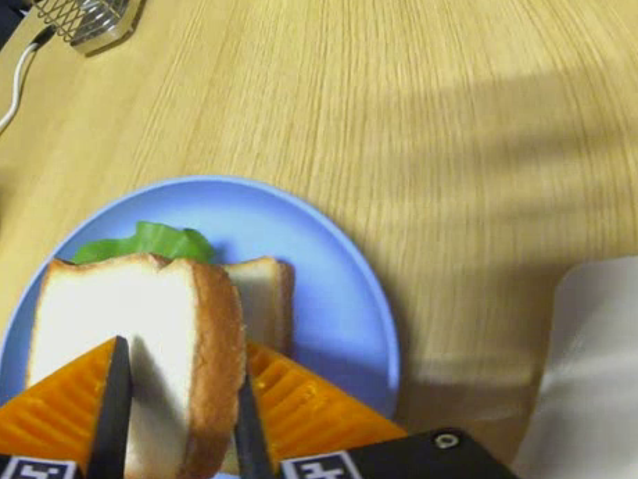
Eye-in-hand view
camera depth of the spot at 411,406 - 169 millimeters
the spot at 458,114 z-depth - 216 millimeters
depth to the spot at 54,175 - 317 millimeters
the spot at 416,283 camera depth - 191 millimeters
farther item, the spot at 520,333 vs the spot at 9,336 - the spot at 9,336
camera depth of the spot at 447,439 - 86 millimeters
